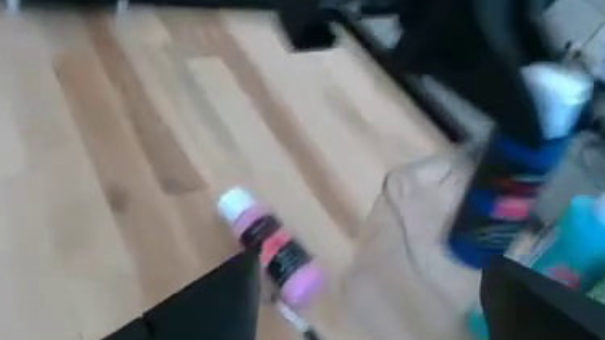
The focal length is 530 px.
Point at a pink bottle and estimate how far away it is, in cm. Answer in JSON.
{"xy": [287, 265], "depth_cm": 37.1}
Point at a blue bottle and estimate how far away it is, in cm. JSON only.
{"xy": [589, 248], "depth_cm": 33.4}
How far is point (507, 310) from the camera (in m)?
0.094
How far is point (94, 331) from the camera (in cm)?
31.9
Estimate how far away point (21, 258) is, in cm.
33.5
